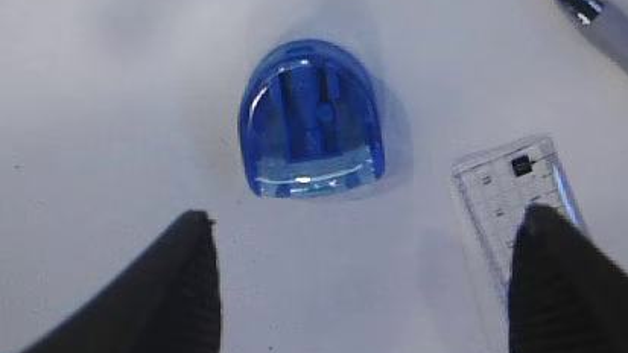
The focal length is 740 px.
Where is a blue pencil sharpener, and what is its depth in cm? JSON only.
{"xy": [309, 113], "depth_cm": 18.5}
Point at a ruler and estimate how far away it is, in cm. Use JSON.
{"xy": [497, 181], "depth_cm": 21.1}
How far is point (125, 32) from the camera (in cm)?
19.8
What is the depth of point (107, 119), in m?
0.204
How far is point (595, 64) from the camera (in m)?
0.205
